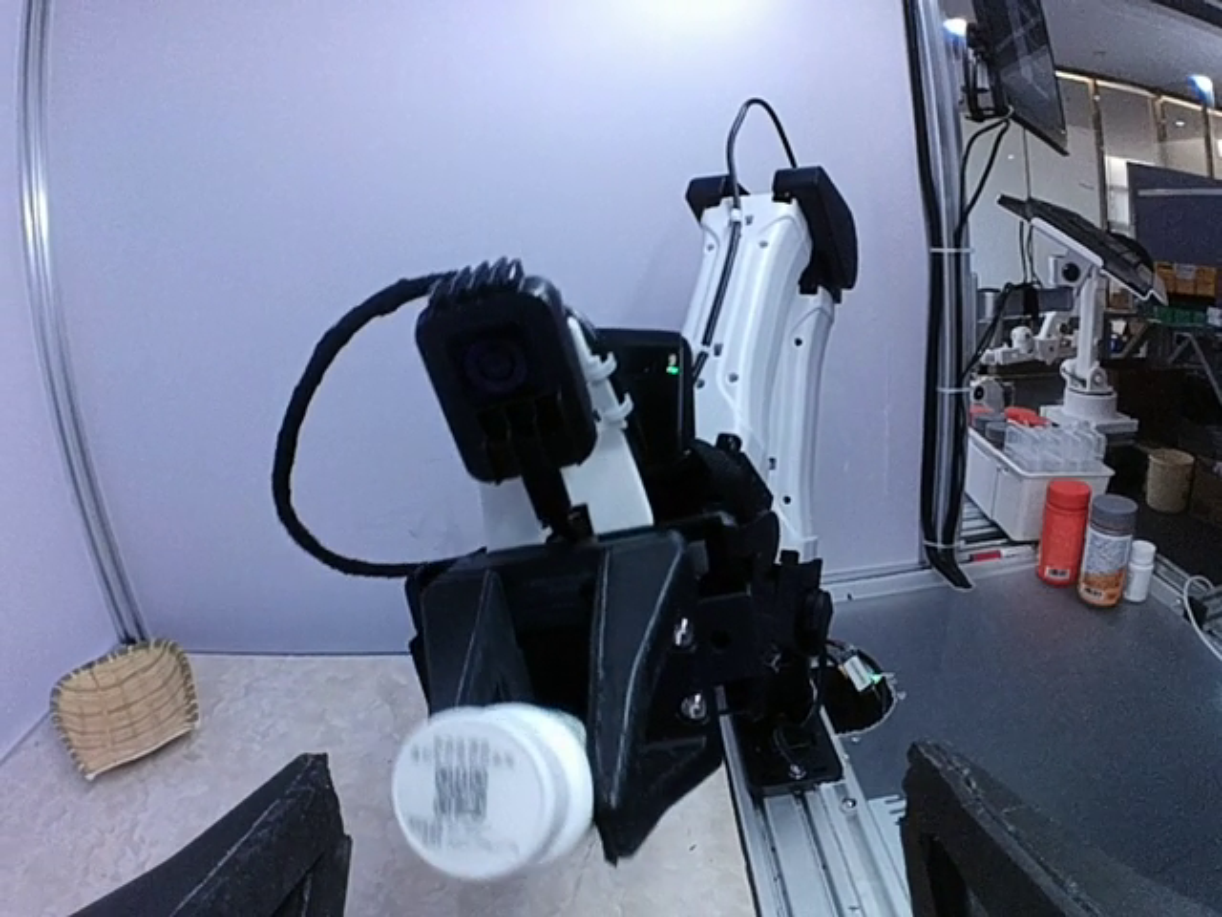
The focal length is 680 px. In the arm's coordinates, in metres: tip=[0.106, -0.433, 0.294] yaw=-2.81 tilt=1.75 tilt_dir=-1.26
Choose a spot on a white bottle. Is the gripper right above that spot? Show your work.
White bottle: at (493, 784)
Spot straight below the gripper: below the picture
Gap right in the picture ≈ -0.017 m
Gap up in the picture ≈ -0.006 m (measured in the arm's xy plane; from this camera angle, the point appears above the landing spot)
Picture right, in the arm's axes = (cos(yaw), sin(yaw)) = (cos(-2.81), sin(-2.81)) = (-0.946, -0.326)
Picture up, in the arm's axes = (-sin(yaw), cos(yaw)) = (0.326, -0.946)
Move = gap right × picture right + gap up × picture up = -0.017 × (-0.946, -0.326) + (-0.006) × (0.326, -0.946) = (0.014, 0.011) m
Target = tip + move = (0.106, -0.433) + (0.014, 0.011) = (0.120, -0.422) m
Distance to move = √(0.014² + 0.011²) = 0.018 m
Lined up (within 0.02 m)? 0.018 < 0.02, so yes
